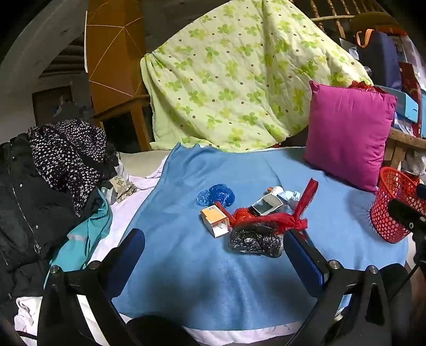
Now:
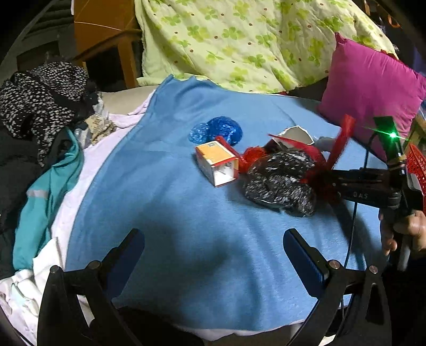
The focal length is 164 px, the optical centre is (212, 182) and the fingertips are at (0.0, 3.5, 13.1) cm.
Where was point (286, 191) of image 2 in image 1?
[259, 240]
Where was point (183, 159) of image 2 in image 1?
[192, 218]
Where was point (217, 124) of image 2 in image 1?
[215, 192]
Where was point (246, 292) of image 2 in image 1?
[235, 303]
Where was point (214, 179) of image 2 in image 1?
[214, 233]
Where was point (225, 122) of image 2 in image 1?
[221, 190]
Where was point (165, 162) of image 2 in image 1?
[179, 221]
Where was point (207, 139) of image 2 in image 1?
[209, 203]
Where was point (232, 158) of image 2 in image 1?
[225, 218]
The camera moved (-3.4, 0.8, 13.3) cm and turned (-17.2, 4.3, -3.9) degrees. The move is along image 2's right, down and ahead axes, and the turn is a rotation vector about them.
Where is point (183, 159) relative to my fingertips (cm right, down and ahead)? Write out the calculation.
Same point in image 1: (192, 218)
Lens distortion: small
Corrected for the turn = (192, 218) rotated by (17.2, -4.3, 3.9) degrees = (179, 166)
Parallax in y = 166 - 159 = 7 px, too small to triangulate
Depth ~ 33.8 cm
Right of the camera ~ -6.1 cm
Down from the camera ~ -5.0 cm
Offset = (right, down, depth) - fingertips = (-6.1, -5.0, 33.8) - (0.0, 3.5, 13.1) = (-6.1, -8.5, 20.7) cm
Between the fingers? no
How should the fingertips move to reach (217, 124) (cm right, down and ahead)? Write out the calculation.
Same point in image 1: (215, 192)
Lens distortion: too large to triangulate
Depth ~ 34.3 cm
Right of the camera ~ 1.1 cm
Down from the camera ~ -12.9 cm
Offset = (right, down, depth) - fingertips = (1.1, -12.9, 34.3) - (0.0, 3.5, 13.1) = (1.1, -16.4, 21.2) cm
Between the fingers? no
